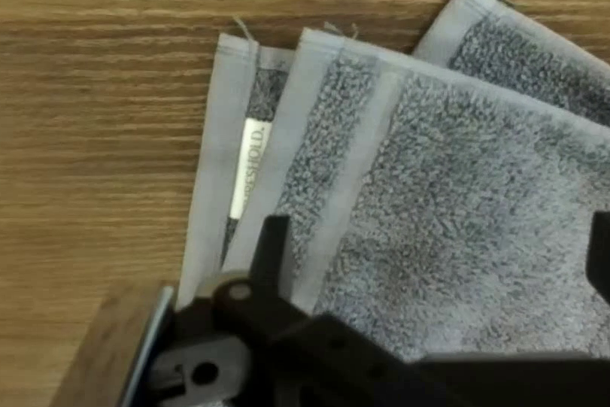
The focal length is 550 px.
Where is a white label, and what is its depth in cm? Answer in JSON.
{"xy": [254, 127], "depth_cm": 23.2}
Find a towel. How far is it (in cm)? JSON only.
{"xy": [485, 41], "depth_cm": 22.6}
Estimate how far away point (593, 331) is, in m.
0.28
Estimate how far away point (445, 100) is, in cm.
22.8
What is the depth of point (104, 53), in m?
0.23
